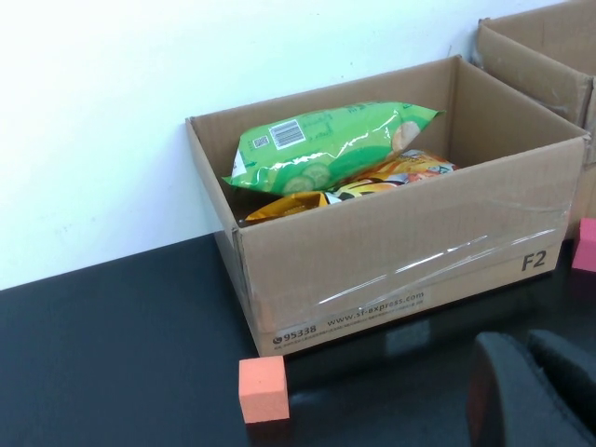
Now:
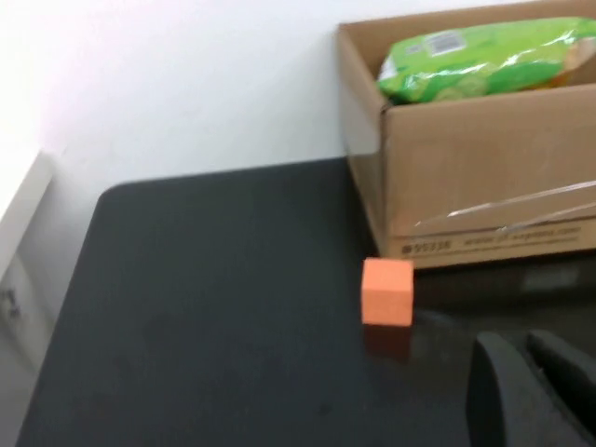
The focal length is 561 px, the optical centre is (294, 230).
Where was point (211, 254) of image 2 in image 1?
[87, 368]
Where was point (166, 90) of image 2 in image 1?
[16, 198]
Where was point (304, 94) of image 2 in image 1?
[163, 182]
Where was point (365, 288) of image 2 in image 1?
[242, 393]
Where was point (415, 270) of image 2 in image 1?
[289, 354]
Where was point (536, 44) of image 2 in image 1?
[367, 130]
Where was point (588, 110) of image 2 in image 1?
[412, 205]
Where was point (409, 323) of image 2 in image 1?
[287, 416]
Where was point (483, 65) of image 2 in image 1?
[324, 154]
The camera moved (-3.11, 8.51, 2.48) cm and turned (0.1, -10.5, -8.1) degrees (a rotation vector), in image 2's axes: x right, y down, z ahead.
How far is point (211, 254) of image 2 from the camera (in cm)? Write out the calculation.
In image 1: (87, 368)
Lens distortion: small
Without the rotation = (87, 368) rotated by (-0.1, 10.5, 8.1) degrees = (181, 340)
Parallax in y = 340 - 254 = 86 px
Pixels from centre = 340 - 230 = 110 px
Depth = (focal length × move down - pixels from centre × move ahead) / parallax = (561 × 8.51 - 110 × 2.48) / 86 = (4774.11 - 272.8) / 86 = 4501.31 / 86 = 52.3 cm
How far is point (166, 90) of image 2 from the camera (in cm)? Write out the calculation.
In image 1: (16, 198)
Lens distortion: small
Without the rotation = (16, 198) rotated by (-0.1, 10.5, 8.1) degrees = (141, 172)
Parallax in y = 172 - 90 = 82 px
Pixels from centre = 172 - 230 = -58 px
Depth = (focal length × move down - pixels from centre × move ahead) / parallax = (561 × 8.51 - (-58) × 2.48) / 82 = (4774.11 - (-143.84)) / 82 = 4917.95 / 82 = 60.0 cm
